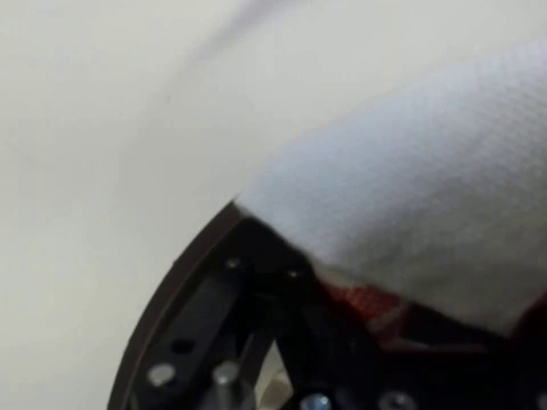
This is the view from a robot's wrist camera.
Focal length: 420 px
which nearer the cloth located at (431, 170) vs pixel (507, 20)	cloth located at (431, 170)
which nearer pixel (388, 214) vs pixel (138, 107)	pixel (388, 214)
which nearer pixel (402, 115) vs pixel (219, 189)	pixel (402, 115)
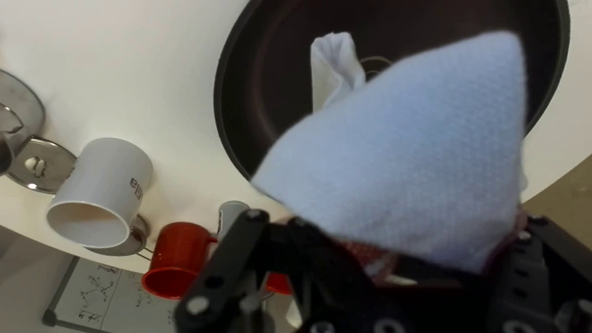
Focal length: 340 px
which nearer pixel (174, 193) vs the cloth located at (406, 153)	cloth located at (406, 153)
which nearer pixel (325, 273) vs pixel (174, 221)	pixel (325, 273)
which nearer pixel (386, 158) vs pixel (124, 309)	pixel (386, 158)
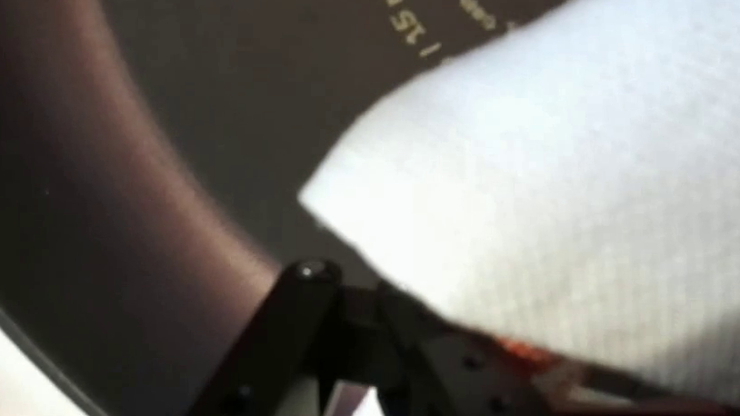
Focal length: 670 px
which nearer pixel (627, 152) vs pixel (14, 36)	pixel (627, 152)
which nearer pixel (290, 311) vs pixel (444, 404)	pixel (444, 404)
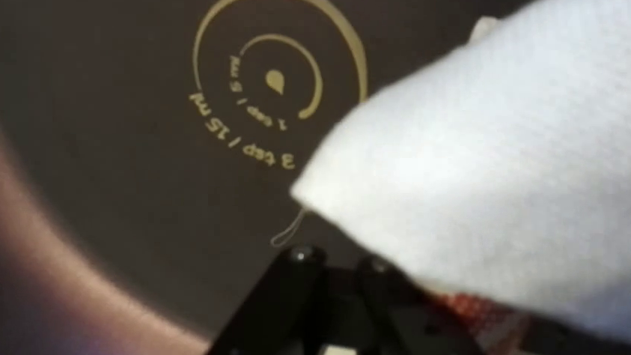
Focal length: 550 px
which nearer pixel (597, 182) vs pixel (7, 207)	pixel (597, 182)
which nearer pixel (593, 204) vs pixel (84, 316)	pixel (593, 204)
